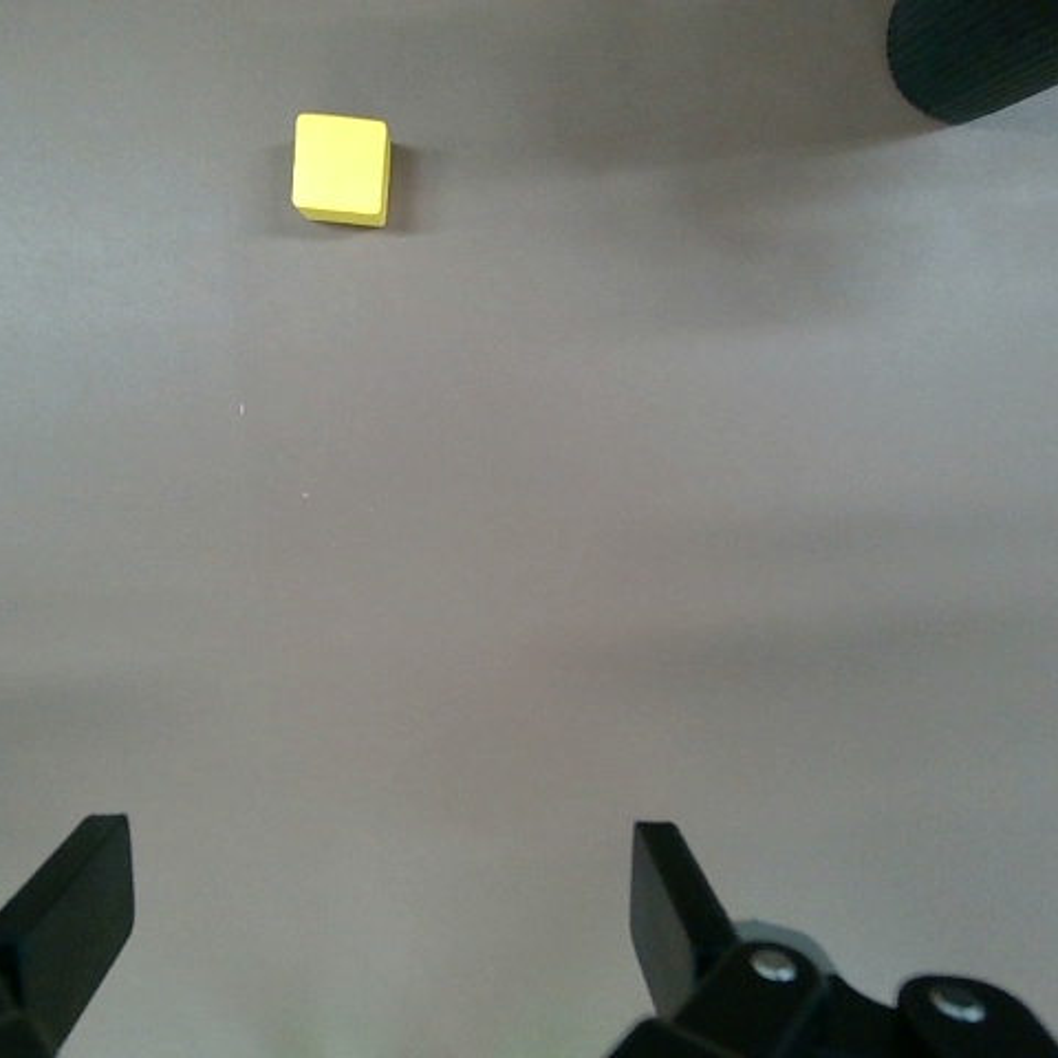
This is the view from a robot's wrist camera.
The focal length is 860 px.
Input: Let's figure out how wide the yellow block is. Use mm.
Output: I'd estimate 52 millimetres.
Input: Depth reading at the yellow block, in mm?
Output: It's roughly 470 millimetres from the lens.
